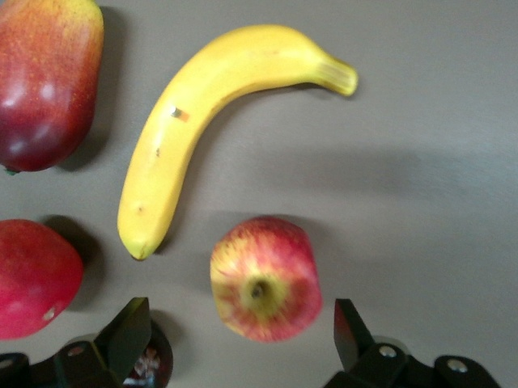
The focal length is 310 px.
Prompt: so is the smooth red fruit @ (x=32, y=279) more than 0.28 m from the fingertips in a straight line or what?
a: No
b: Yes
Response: a

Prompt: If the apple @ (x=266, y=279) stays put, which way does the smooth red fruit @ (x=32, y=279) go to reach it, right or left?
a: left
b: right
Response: b

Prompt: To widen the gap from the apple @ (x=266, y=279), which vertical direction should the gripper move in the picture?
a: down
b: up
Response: a

